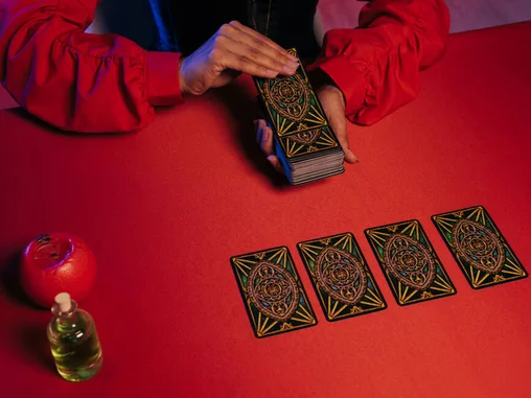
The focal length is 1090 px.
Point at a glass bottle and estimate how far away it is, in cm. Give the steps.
Position in the image: (73, 341)
Endpoints: (62, 294), (84, 380)
Span in pixels = sqrt((84 - 62)**2 + (380 - 294)**2) = 89 px
True span ~ 9.5 cm
Depth = focal length * true span / span in pixels = 1090 * 9.5 / 89 = 116.3 cm
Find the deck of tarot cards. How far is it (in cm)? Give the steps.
Position in the image: (300, 127)
Endpoints: (289, 50), (321, 178)
Span in pixels = sqrt((321 - 289)**2 + (178 - 50)**2) = 132 px
True span ~ 16.5 cm
Depth = focal length * true span / span in pixels = 1090 * 16.5 / 132 = 136.2 cm
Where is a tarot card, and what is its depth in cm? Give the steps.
Position in the image: (479, 247)
Endpoints: (446, 213), (510, 280)
Span in pixels = sqrt((510 - 446)**2 + (280 - 213)**2) = 93 px
True span ~ 11.4 cm
Depth = focal length * true span / span in pixels = 1090 * 11.4 / 93 = 133.6 cm
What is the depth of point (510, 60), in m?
1.602
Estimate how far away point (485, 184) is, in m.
1.419
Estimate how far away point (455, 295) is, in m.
1.290
